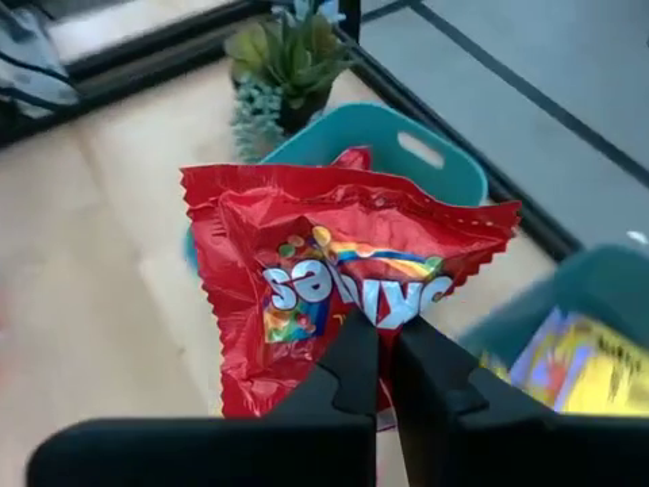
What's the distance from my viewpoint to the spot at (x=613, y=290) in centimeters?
30.4
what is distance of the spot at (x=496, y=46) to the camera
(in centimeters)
181.0
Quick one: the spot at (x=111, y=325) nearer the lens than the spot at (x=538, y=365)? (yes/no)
No.
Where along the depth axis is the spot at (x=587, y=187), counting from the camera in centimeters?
142.2
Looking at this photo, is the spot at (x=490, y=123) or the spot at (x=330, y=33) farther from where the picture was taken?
spot at (x=490, y=123)
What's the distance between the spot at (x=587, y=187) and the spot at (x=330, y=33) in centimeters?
135.2
